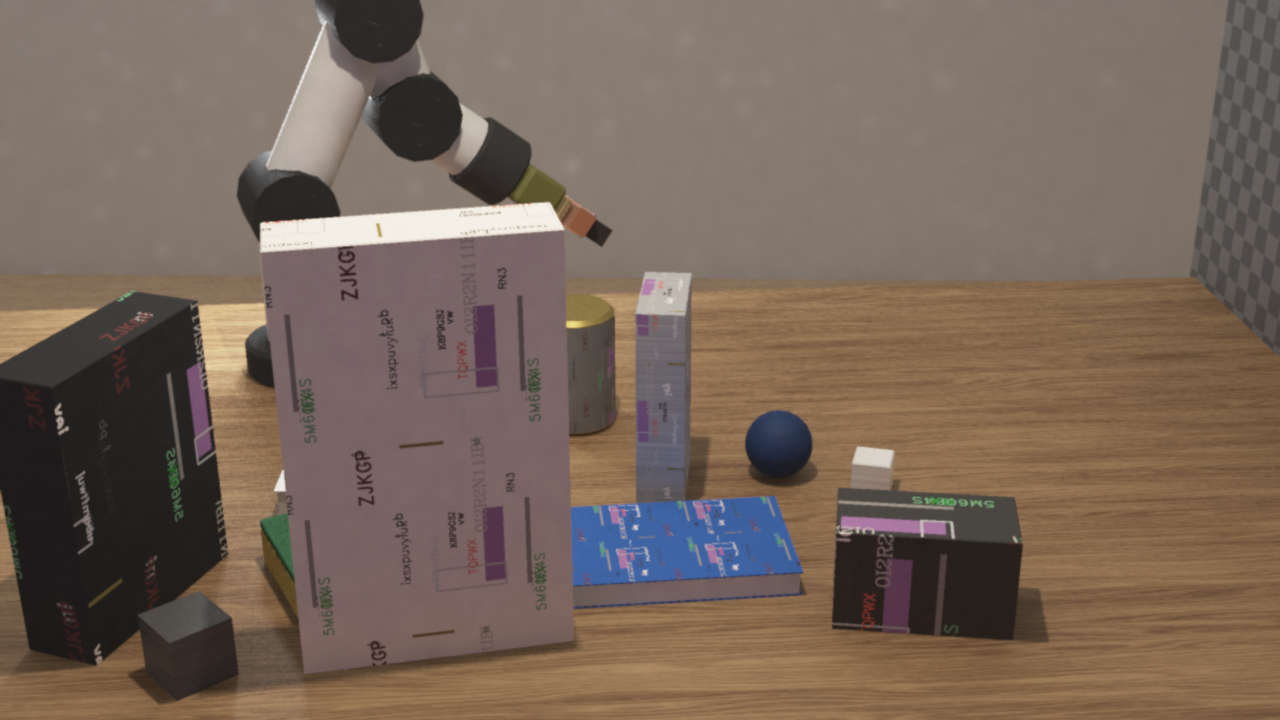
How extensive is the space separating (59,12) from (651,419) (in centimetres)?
340.6

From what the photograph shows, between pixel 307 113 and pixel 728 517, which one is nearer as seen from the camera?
pixel 728 517

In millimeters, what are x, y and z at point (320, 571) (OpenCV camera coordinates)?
(-213, 141, 1085)

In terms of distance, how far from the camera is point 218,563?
1.250 metres

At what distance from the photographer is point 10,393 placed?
1054mm

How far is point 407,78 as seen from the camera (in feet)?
4.897

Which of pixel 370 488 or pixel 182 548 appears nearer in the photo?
pixel 370 488

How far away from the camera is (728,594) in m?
1.199

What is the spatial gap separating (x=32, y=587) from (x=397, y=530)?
0.853 ft

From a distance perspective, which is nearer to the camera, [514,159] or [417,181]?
[514,159]

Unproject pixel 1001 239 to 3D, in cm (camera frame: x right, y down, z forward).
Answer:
(96.8, -32.3, 436.8)

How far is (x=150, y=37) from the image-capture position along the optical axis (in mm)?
4216

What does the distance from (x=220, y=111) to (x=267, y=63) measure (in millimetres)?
187

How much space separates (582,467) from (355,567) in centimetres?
33.8

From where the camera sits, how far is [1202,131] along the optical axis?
4.234m

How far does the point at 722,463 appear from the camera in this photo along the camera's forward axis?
1.399 meters

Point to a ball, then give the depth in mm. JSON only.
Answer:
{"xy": [778, 444], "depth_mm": 1341}

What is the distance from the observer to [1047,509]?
1.323 metres
